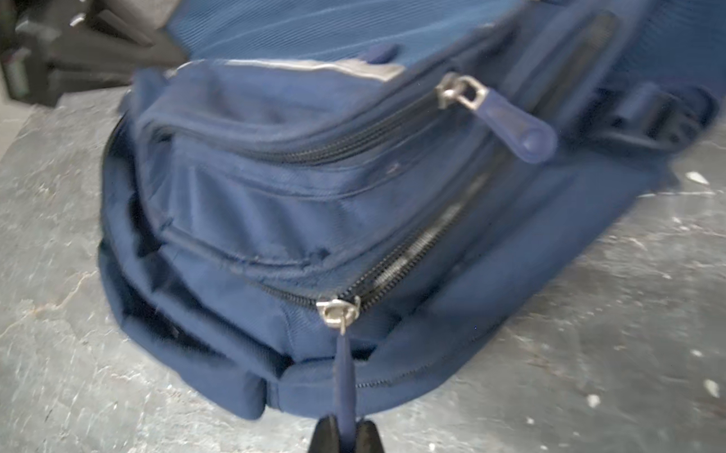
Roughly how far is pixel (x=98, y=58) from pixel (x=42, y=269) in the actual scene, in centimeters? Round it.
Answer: ~26 centimeters
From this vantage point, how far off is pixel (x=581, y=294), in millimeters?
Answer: ~218 millimeters
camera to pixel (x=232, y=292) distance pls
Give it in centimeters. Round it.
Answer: ~18 centimeters
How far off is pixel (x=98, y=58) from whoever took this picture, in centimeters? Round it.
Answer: ~23 centimeters
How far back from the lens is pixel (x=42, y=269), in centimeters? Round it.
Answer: ~38 centimeters
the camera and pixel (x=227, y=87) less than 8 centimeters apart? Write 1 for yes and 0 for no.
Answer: 0
